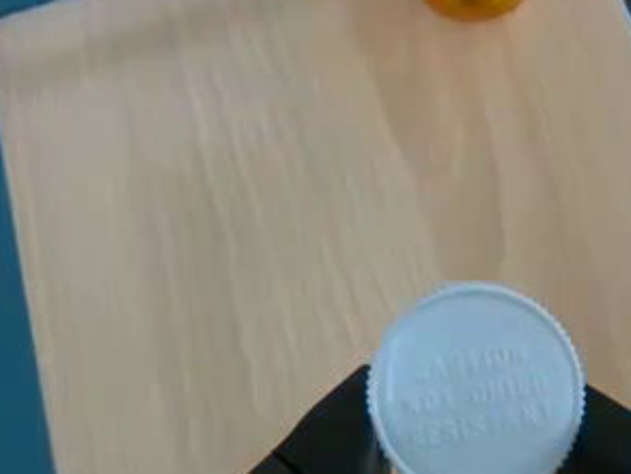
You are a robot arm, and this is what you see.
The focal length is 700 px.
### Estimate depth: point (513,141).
0.201 m

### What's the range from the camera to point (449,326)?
0.083 m

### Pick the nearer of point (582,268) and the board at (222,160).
point (582,268)

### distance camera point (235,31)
0.233 m

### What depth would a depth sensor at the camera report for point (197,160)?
0.219 m

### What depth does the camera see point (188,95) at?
0.228 m

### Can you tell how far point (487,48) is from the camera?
0.213 m

